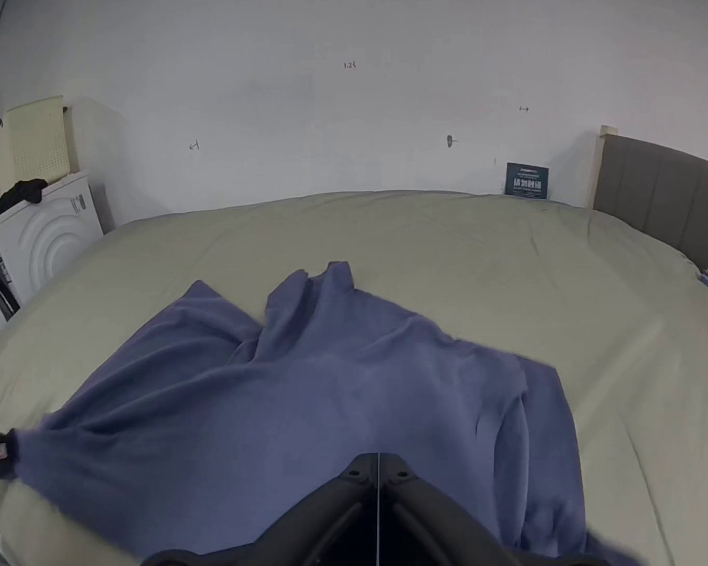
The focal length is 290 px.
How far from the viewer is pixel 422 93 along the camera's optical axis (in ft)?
2.86

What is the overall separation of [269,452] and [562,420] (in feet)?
0.81

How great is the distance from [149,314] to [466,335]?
46.4 centimetres

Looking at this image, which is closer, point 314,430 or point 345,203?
point 314,430

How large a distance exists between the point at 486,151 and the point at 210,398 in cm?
108.9

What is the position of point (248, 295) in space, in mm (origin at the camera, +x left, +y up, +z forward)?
(154, -16, 415)

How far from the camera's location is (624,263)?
16.85 inches

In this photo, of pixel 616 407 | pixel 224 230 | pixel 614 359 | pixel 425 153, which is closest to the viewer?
pixel 616 407

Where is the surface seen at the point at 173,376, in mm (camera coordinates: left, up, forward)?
(198, -93, 272)

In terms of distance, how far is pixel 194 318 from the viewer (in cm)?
35.3

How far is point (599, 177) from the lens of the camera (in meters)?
0.78

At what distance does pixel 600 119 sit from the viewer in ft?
2.50

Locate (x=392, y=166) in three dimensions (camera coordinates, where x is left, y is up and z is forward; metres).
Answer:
(-0.130, 0.421, 1.008)

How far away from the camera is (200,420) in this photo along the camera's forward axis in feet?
0.74

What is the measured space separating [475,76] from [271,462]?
3.789 feet

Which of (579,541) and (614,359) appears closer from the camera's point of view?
(579,541)

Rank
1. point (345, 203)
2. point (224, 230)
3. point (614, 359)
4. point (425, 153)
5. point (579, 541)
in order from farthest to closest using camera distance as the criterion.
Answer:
1. point (425, 153)
2. point (345, 203)
3. point (224, 230)
4. point (614, 359)
5. point (579, 541)

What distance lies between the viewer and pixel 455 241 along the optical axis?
0.53 m

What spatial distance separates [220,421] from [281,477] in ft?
0.27

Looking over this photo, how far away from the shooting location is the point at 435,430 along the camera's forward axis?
0.20m

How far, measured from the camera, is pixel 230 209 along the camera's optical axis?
0.97 meters

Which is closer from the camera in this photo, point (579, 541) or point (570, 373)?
point (579, 541)

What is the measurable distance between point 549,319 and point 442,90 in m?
0.89
